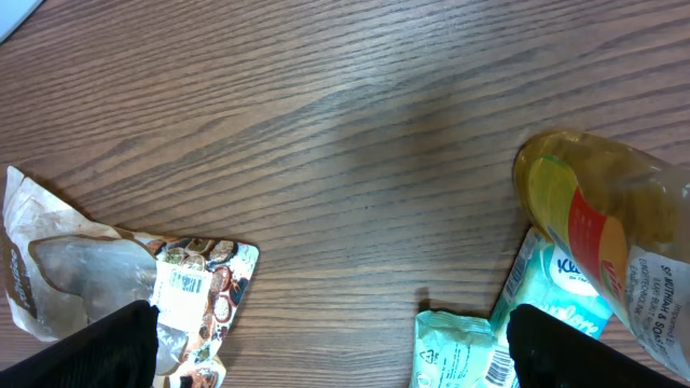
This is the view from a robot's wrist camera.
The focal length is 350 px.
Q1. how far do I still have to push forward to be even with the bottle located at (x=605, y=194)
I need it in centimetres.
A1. 3.4 cm

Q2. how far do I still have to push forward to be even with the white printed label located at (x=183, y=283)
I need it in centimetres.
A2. 12.7 cm

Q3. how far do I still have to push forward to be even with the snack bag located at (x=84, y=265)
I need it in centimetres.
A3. 16.1 cm

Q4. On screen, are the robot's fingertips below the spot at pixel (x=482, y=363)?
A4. No

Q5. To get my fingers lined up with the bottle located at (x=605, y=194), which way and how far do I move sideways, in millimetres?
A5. Right: 88 mm

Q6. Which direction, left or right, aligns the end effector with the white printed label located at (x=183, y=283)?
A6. Left

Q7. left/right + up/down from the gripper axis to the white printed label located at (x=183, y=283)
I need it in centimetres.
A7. Left: 11.4 cm / down: 9.2 cm

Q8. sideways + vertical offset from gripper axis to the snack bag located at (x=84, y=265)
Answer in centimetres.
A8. Left: 21.3 cm / down: 10.2 cm

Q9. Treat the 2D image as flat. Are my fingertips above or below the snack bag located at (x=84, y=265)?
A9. Below

